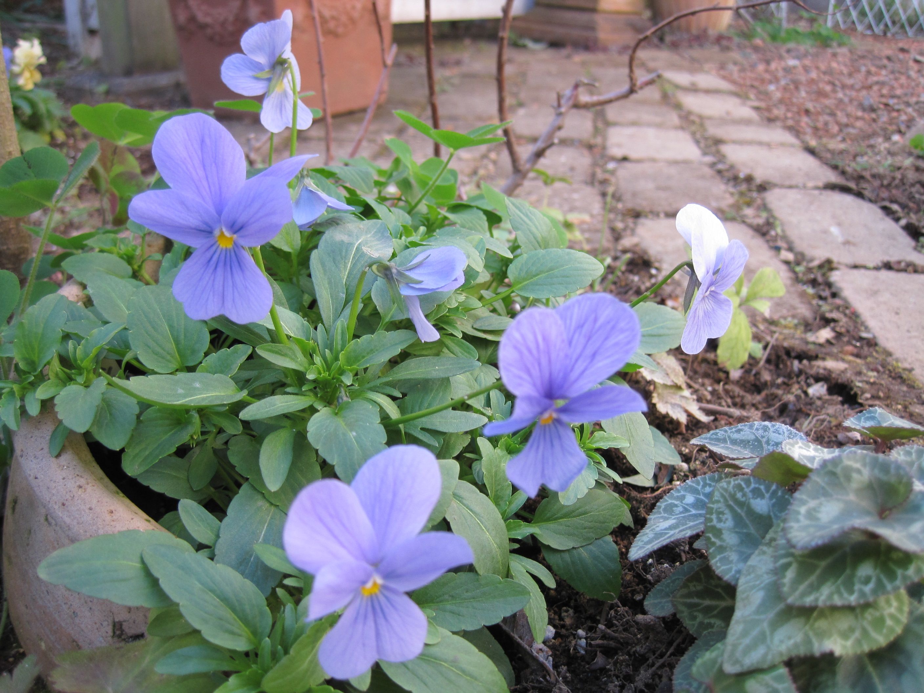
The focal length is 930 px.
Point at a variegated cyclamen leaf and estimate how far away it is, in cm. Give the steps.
Pixel: (800, 624)
Endpoints: (734, 616), (904, 625)
Apparent span = sqrt((904 - 734)^2 + (625 - 616)^2) = 170 px
Actual span: about 3.7 cm
Depth = focal length * actual span / apparent span = 930 * 3.7 / 170 = 20.2 cm
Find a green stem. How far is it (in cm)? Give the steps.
Pixel: (441, 407)
Endpoints: (384, 426), (501, 384)
Apparent span = sqrt((501 - 384)^2 + (426 - 384)^2) = 124 px
Actual span: about 3.2 cm
Depth = focal length * actual span / apparent span = 930 * 3.2 / 124 = 24.0 cm
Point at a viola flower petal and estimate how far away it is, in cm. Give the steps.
Pixel: (398, 493)
Endpoints: (382, 553), (410, 445)
Apparent span = sqrt((410 - 382)^2 + (553 - 445)^2) = 112 px
Actual span: about 2.2 cm
Depth = focal length * actual span / apparent span = 930 * 2.2 / 112 = 18.3 cm
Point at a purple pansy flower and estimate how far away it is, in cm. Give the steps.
Pixel: (371, 556)
Endpoints: (351, 676), (390, 447)
Apparent span = sqrt((390 - 351)^2 + (676 - 447)^2) = 232 px
Actual span: about 4.6 cm
Depth = focal length * actual span / apparent span = 930 * 4.6 / 232 = 18.4 cm
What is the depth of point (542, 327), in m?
0.18
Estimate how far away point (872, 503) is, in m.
0.21
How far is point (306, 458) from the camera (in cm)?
25.5
